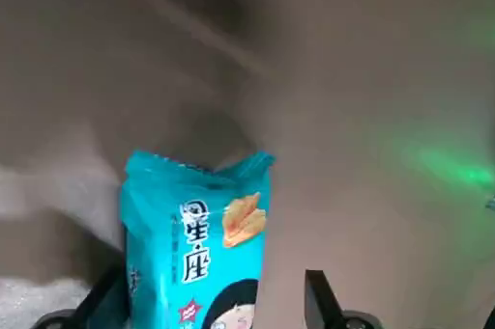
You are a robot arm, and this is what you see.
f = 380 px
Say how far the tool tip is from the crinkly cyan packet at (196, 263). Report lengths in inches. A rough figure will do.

1 in

